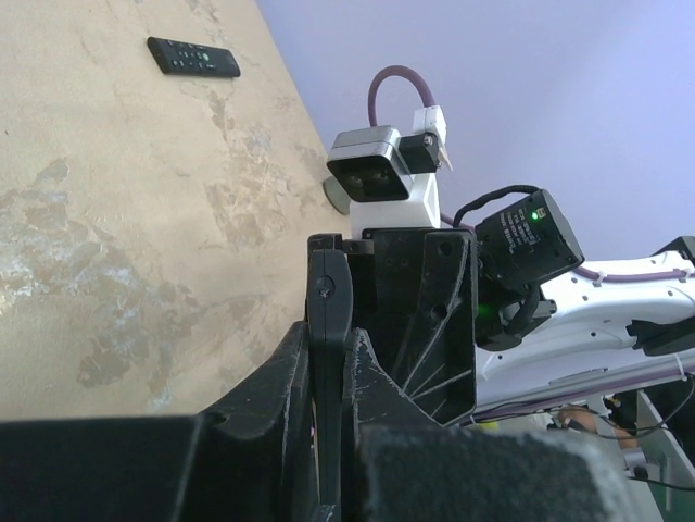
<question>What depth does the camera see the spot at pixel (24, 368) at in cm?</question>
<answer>Depth: 25.2cm.</answer>
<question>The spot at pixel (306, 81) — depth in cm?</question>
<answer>Maybe 80.8cm.</answer>
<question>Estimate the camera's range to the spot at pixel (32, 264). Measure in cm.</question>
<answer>Somewhere near 27.6cm.</answer>
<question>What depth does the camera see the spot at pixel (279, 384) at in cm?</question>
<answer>9.3cm from the camera.</answer>
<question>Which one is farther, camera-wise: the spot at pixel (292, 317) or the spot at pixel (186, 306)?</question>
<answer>It's the spot at pixel (292, 317).</answer>
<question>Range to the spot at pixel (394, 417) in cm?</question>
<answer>Maybe 7.5cm.</answer>
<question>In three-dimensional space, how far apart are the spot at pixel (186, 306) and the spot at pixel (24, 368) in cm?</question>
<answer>Straight line: 13.7cm.</answer>
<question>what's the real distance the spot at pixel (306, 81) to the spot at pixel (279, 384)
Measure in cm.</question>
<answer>Estimated: 81.1cm.</answer>
